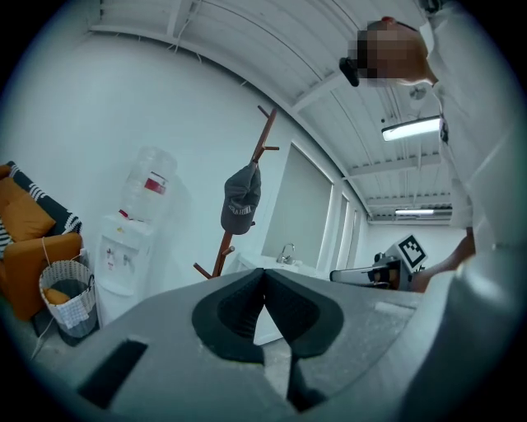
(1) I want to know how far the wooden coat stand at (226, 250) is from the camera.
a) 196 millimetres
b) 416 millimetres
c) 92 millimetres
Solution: b
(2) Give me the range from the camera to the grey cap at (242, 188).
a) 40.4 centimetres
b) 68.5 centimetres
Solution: a
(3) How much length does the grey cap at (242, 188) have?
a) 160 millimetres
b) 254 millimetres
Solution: b
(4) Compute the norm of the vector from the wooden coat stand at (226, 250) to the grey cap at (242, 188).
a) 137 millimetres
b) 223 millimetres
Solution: b
